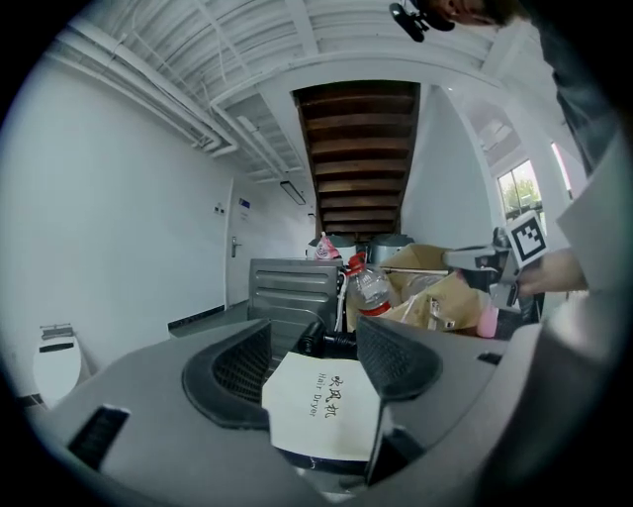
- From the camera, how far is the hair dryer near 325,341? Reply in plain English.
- It's 0.44 m away.
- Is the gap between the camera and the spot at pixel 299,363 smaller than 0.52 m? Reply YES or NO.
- YES.
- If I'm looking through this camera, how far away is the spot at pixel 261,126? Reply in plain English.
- The spot at pixel 261,126 sits about 1.57 m away.
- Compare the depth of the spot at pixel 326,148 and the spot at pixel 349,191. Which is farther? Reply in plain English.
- The spot at pixel 349,191 is deeper.
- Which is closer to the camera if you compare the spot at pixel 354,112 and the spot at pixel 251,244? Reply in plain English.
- The nearer one is the spot at pixel 354,112.
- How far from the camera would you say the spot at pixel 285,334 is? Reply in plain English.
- That's 0.74 m.
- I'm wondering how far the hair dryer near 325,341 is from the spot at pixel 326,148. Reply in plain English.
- Looks like 1.85 m.
